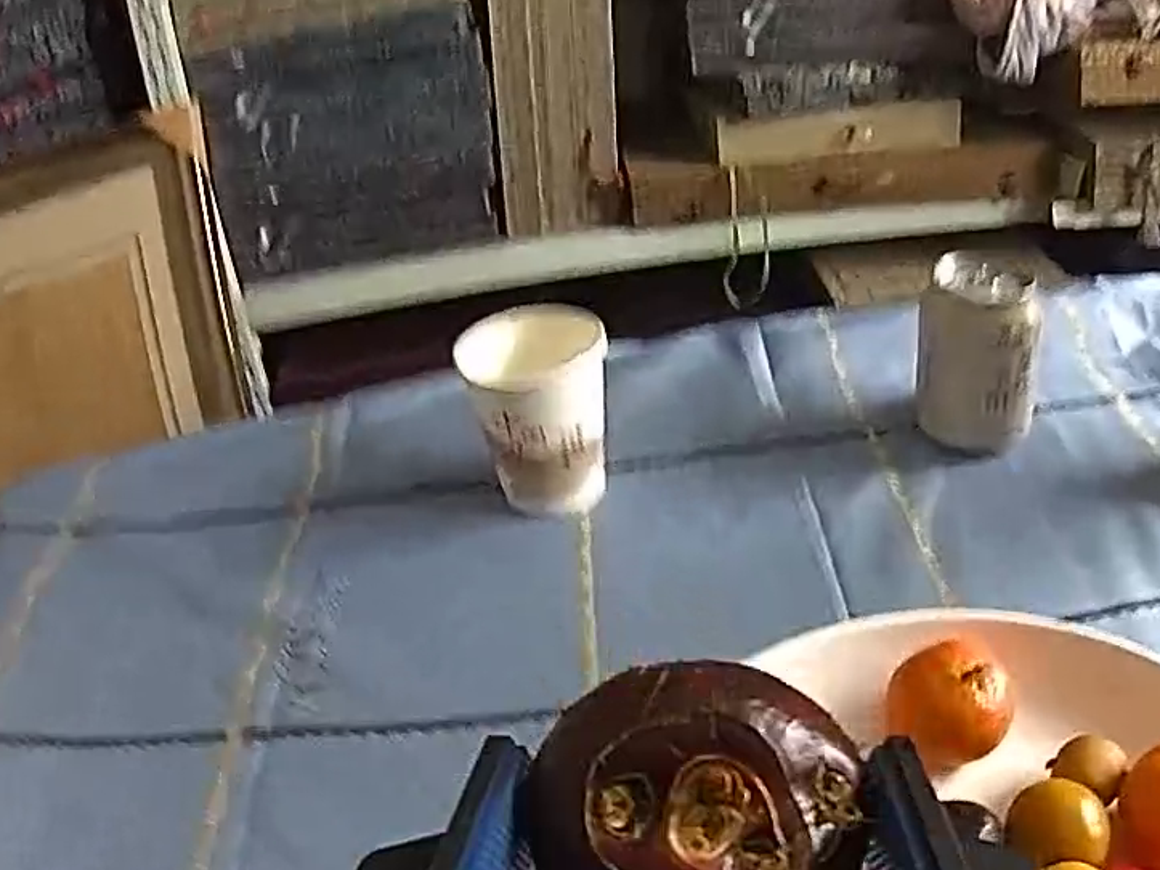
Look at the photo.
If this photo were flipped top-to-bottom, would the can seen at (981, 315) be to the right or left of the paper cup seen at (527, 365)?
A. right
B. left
A.
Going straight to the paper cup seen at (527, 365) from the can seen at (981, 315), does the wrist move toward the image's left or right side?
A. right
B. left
B.
